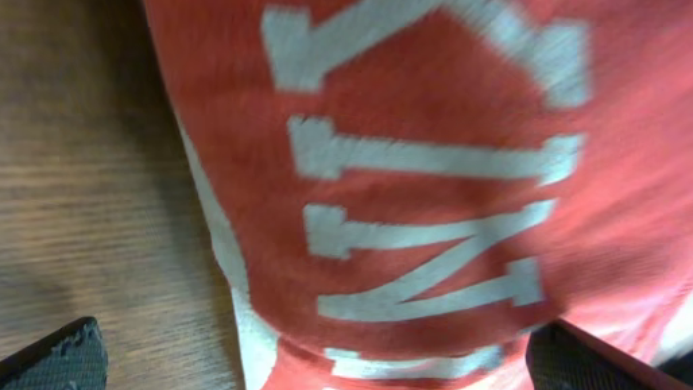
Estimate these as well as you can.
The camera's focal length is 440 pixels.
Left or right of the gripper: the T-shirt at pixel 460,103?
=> Right
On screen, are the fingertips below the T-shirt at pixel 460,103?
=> Yes
